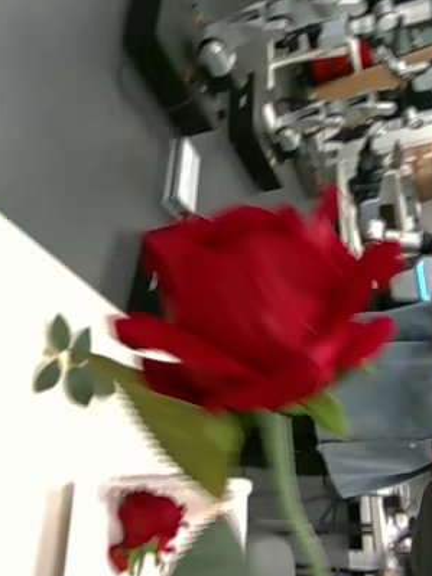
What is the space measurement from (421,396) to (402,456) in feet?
0.550

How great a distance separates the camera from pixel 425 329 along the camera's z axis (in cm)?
141.3

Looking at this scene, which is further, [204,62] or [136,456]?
[204,62]

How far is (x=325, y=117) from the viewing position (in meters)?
4.027

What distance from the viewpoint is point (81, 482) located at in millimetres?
659

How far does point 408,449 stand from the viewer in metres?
1.479

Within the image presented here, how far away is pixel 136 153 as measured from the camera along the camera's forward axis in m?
2.561

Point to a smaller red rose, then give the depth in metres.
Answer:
(148,521), 0.692 metres

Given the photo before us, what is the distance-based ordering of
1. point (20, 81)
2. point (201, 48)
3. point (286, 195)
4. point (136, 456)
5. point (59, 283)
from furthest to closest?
point (286, 195), point (201, 48), point (20, 81), point (136, 456), point (59, 283)

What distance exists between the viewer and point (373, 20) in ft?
8.311

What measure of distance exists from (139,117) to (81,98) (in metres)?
0.492

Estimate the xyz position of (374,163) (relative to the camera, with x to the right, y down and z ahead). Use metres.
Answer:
(0.570, -0.451, 2.055)

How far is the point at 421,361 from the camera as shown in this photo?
1.418 m

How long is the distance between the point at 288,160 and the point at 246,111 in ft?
3.057

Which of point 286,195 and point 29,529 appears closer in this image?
point 29,529

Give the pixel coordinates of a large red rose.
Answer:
(257, 306)

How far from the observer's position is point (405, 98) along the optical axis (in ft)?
12.113

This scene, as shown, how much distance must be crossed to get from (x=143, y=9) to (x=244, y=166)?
5.308ft

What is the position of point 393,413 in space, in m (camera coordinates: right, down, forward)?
(0.430, 0.301, 1.466)
